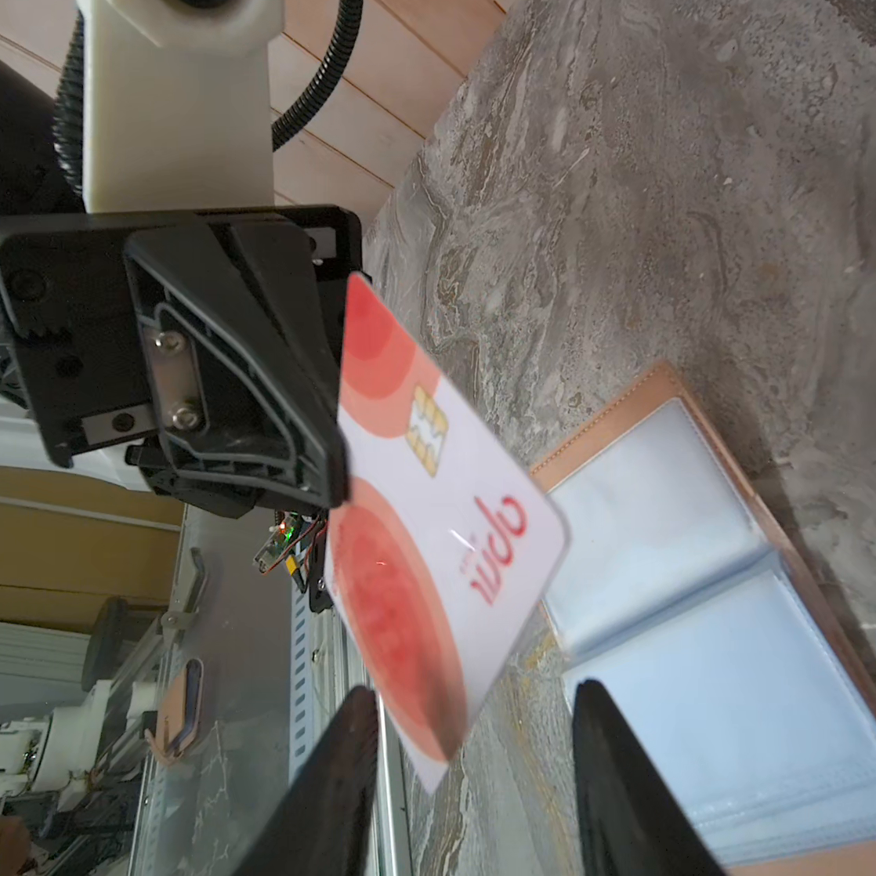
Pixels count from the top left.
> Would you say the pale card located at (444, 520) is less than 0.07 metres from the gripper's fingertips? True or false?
True
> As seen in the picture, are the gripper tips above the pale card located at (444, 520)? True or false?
False
